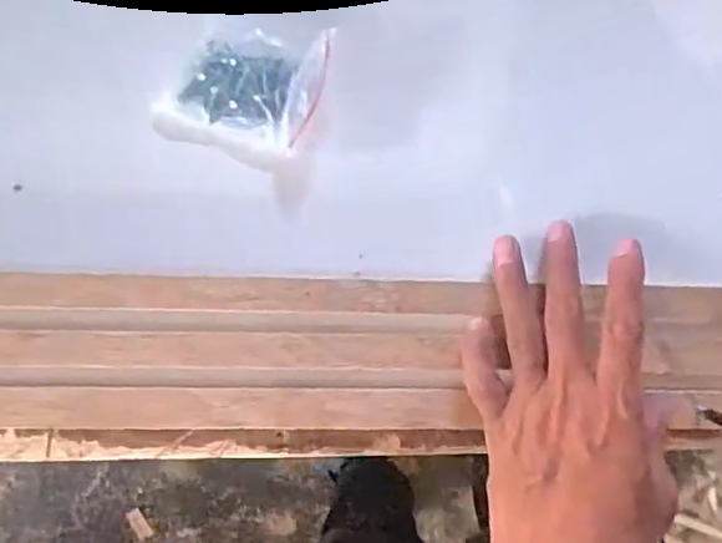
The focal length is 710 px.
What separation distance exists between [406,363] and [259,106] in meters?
0.15

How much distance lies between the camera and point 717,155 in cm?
39.4

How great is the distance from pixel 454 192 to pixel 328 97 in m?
0.09

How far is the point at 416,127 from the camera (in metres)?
0.39

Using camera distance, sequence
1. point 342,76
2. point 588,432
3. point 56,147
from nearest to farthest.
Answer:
point 588,432 < point 342,76 < point 56,147

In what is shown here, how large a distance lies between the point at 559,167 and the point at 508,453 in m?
0.16

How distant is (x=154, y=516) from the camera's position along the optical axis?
1.13 m

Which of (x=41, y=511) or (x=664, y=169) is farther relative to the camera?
(x=41, y=511)

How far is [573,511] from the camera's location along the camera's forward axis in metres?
0.32

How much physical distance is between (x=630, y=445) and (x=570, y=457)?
0.090ft

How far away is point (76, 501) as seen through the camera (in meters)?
1.12

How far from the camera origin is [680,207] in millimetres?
397

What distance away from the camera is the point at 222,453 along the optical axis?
39.0 centimetres

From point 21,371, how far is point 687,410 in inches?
13.91

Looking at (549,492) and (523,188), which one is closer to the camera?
(549,492)

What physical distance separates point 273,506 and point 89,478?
0.967 ft

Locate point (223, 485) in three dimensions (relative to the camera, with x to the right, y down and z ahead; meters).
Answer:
(-0.222, 0.344, 1.144)

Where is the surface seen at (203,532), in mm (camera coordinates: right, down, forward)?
(-253, 420, 1142)

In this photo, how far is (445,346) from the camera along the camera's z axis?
0.38m

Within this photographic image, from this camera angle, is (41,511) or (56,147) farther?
(41,511)

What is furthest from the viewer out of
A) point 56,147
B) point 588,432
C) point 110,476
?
point 110,476

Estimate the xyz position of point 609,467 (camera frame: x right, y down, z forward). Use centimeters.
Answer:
(11.2, 8.8, 32.0)

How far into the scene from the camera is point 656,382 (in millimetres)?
385
